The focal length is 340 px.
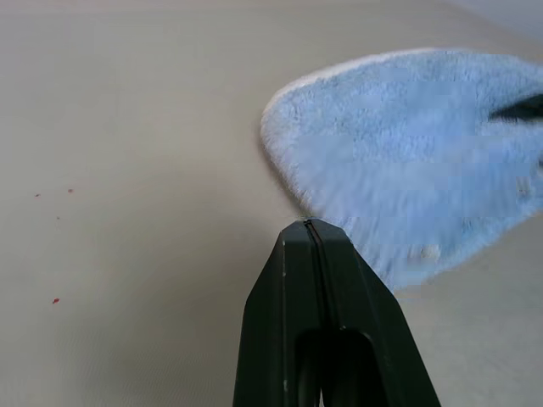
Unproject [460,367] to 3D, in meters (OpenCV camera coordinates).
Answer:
(0.075, 0.065, 0.131)

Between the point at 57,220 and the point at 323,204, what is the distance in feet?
0.372

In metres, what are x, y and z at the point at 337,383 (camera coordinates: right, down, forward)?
(0.012, 0.034, 0.062)

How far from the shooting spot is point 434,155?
0.557 feet

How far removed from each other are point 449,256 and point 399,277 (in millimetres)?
26

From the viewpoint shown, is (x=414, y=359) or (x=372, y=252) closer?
(x=414, y=359)

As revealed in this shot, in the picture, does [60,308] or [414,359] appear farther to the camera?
[60,308]

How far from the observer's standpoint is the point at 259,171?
16.9cm

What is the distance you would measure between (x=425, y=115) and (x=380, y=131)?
3.1 centimetres

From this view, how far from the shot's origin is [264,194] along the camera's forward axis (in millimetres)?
160

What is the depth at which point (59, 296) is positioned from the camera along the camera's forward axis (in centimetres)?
11.8

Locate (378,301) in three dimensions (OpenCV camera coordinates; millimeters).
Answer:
(21, 19, 64)

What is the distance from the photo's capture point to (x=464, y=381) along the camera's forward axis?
0.423 feet

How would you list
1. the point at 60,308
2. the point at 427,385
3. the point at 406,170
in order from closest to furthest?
the point at 427,385 < the point at 60,308 < the point at 406,170

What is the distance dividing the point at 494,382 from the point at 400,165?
9.9 centimetres

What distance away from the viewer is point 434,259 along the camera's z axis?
0.445 ft

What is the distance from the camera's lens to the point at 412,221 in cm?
14.0

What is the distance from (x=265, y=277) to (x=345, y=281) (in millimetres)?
16

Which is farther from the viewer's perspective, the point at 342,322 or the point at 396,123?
the point at 396,123

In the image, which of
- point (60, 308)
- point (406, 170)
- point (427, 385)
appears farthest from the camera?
point (406, 170)

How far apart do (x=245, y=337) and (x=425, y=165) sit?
0.137 m

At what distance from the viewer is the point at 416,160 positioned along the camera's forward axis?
166 mm

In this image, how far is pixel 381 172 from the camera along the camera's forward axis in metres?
0.158
